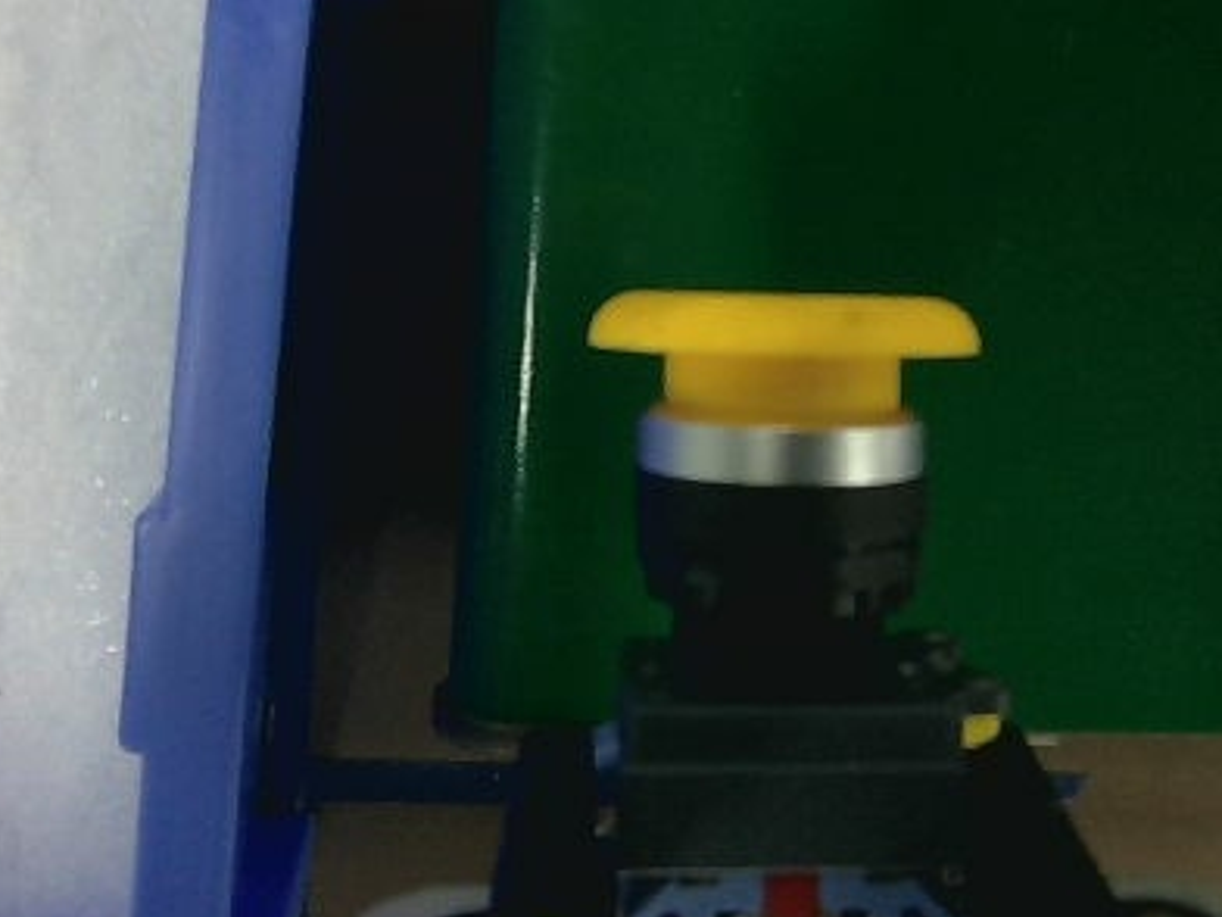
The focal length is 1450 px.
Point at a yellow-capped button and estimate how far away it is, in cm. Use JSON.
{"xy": [749, 357], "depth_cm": 13.9}
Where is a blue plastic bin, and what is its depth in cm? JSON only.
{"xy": [222, 865], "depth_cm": 17.7}
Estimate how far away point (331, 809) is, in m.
0.321
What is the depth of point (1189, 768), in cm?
35.2
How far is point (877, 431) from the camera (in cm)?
13.6
